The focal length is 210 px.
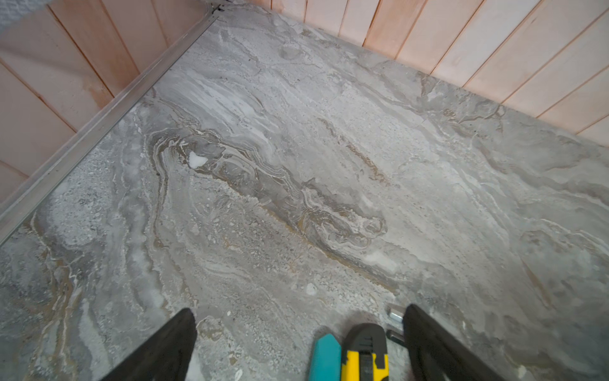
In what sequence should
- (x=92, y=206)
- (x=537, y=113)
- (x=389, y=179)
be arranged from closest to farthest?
(x=92, y=206) → (x=389, y=179) → (x=537, y=113)

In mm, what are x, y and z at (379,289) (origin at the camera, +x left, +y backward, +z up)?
(-83, -218, -89)

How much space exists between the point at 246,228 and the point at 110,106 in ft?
0.94

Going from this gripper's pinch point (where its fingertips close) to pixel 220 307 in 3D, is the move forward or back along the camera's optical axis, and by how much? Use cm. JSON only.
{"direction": "forward", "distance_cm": 9.8}

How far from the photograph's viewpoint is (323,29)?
40.8 centimetres

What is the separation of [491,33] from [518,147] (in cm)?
17.2

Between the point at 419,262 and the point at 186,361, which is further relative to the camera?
the point at 419,262

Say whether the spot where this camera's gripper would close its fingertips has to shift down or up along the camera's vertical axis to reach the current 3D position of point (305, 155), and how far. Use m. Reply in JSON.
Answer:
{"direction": "up", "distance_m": 0.098}

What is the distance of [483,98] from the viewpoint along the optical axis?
0.37 meters

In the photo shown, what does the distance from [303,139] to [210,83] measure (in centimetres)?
14.9

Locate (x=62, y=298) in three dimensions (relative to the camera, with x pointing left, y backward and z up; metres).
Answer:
(0.198, -0.178, -0.080)

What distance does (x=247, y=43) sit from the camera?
33.7cm

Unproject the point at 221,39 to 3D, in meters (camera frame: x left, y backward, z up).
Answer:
(0.120, -0.332, 0.228)

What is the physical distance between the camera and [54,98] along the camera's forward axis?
25.2 cm

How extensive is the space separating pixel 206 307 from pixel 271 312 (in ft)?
0.19

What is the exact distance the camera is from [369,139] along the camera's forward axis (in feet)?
0.97

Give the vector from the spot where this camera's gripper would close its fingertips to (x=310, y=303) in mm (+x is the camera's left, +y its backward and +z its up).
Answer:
(-12, -110, -45)

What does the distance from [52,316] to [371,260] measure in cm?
28.6

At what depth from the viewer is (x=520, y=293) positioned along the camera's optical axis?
0.782 feet

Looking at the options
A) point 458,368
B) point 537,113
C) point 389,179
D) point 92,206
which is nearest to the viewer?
point 458,368

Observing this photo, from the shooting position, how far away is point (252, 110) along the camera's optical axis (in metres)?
0.28

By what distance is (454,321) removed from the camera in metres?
0.22

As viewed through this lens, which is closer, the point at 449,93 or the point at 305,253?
the point at 305,253

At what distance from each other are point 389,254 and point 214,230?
18.8cm

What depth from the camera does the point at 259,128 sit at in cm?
27.6

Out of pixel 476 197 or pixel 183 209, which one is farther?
pixel 476 197

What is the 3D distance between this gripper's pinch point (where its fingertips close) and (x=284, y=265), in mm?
122
